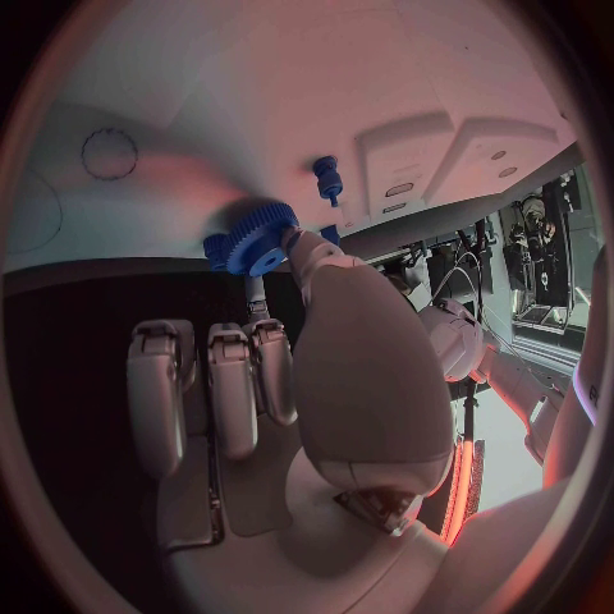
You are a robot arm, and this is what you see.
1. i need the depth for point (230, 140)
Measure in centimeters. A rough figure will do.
Depth: 6 cm.
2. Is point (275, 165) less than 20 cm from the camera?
yes
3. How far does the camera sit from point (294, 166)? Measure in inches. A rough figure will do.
Depth: 3 in.
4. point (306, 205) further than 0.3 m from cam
no
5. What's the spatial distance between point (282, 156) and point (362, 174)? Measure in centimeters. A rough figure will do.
6 cm
